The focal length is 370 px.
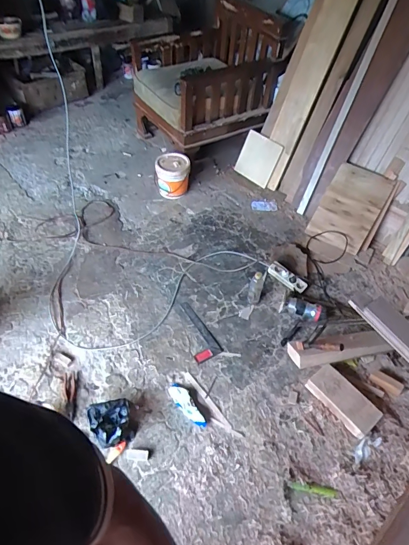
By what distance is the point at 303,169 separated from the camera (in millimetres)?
2162

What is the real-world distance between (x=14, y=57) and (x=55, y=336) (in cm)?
178.7

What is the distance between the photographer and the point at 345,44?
190.9 centimetres

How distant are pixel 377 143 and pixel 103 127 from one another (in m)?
1.77

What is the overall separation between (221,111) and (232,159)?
0.31 meters

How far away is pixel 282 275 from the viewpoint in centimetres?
179.4

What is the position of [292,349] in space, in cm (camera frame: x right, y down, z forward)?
(36.2, 31.4, 150.9)

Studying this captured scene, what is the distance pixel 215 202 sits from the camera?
219.3cm

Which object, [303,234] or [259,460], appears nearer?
[259,460]

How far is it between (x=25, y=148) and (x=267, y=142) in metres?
1.51

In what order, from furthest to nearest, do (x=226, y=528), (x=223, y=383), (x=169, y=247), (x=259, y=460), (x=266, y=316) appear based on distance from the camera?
1. (x=169, y=247)
2. (x=266, y=316)
3. (x=223, y=383)
4. (x=259, y=460)
5. (x=226, y=528)

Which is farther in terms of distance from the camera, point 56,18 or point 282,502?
point 56,18

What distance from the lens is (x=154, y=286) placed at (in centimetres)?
175.0

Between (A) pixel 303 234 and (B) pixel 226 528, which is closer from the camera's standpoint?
(B) pixel 226 528

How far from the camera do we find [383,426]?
1343 mm

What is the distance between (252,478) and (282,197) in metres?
1.56

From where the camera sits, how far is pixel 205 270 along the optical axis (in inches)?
72.18

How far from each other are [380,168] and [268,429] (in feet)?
4.81

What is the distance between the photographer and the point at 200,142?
2.19 meters

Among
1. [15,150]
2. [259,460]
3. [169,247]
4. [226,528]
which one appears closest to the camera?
[226,528]

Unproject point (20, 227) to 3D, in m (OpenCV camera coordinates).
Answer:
(-0.955, -0.233, 1.910)

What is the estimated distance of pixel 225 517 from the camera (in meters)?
1.18

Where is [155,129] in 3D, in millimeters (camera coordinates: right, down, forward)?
(-328, -960, 2485)
